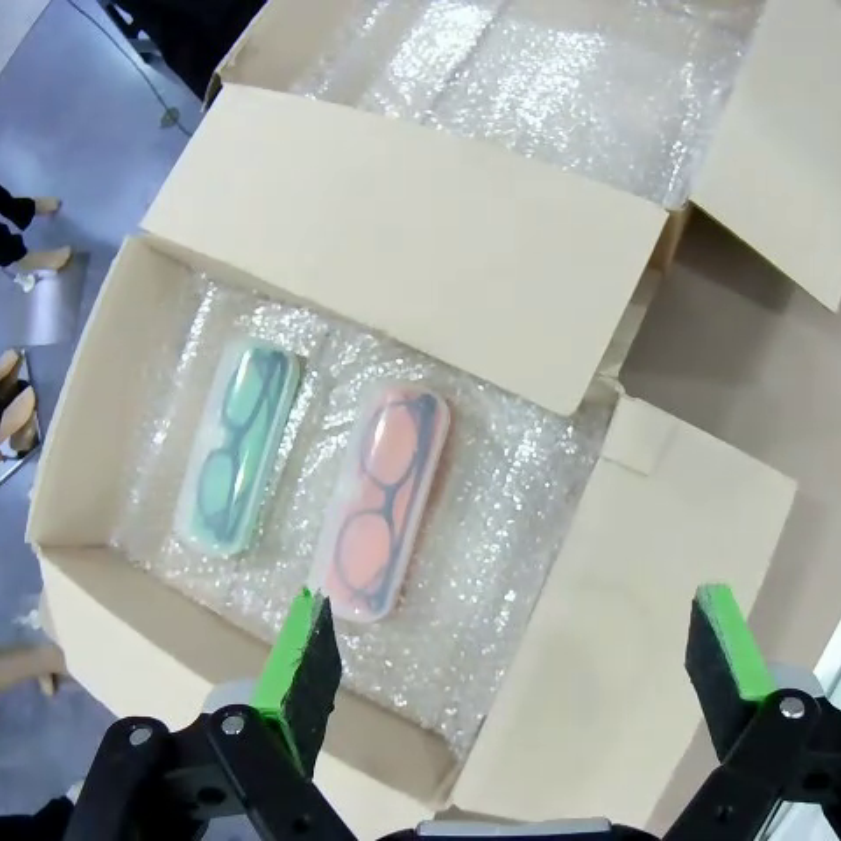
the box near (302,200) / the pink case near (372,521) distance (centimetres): 22
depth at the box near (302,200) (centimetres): 37
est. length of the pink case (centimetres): 17
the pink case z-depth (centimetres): 43
